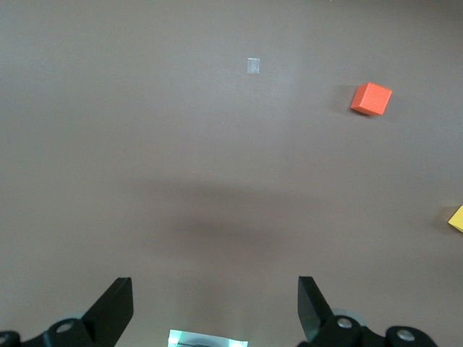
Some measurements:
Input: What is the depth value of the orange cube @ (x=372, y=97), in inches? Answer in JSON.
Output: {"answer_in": 21.0}
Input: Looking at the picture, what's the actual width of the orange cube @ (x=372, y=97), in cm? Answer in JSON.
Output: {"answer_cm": 6.1}
